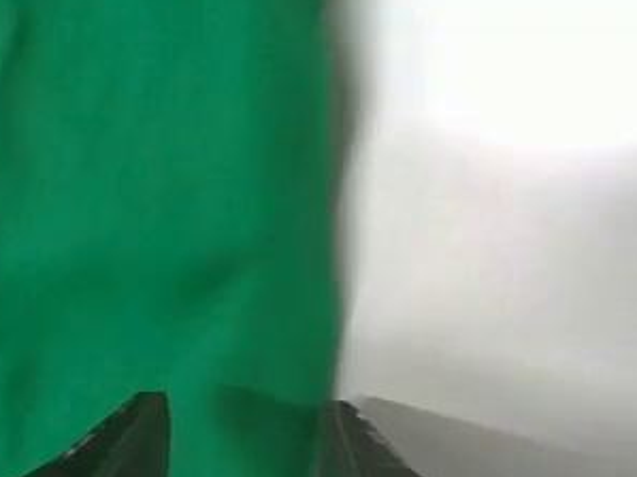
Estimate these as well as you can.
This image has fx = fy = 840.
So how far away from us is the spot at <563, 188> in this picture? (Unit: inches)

About 5.1in.

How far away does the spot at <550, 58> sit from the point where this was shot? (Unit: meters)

About 0.126m.

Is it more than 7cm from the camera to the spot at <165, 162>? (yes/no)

Yes.

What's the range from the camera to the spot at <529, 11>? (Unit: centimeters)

About 12.6cm.

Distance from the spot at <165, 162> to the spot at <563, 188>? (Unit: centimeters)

About 7.9cm.

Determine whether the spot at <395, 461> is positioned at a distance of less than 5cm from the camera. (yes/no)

No.

